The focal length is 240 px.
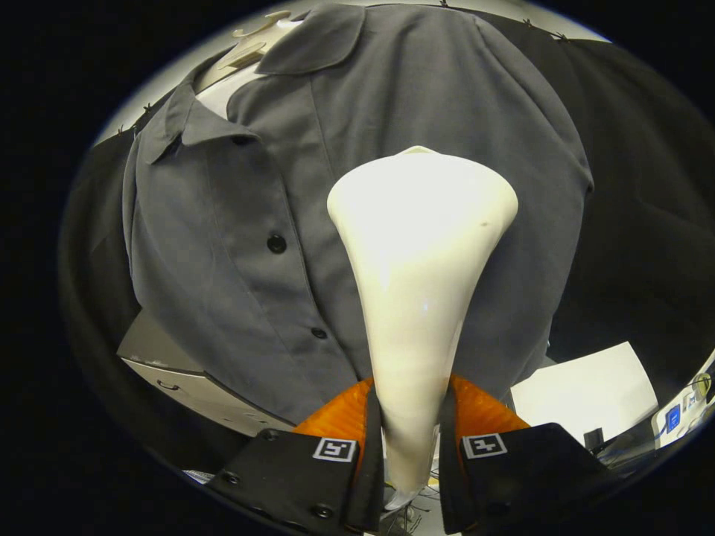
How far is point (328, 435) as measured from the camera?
72mm

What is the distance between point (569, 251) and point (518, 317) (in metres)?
0.075

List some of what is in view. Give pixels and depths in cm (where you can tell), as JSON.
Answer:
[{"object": "shirt", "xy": [284, 224], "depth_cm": 16.3}, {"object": "hanger", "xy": [252, 48]}, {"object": "white steamer", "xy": [415, 298], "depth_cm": 9.7}]

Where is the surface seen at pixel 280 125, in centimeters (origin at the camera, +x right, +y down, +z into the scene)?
(-5.5, -10.2, 12.4)

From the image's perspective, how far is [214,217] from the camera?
162 mm

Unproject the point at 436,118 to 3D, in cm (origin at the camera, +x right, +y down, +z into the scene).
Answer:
(4.0, -10.2, 11.3)

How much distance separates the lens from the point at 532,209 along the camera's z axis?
118 mm

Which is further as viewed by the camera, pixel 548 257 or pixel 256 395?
pixel 256 395

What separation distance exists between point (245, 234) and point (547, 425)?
212 millimetres

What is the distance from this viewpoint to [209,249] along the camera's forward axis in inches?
7.09

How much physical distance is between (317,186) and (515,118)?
132mm

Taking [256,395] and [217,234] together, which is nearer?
[217,234]

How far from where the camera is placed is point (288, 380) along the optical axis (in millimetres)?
261

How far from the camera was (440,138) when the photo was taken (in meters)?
0.119

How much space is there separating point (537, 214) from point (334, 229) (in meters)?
0.132

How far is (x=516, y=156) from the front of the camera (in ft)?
0.354

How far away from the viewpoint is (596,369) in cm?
41.1
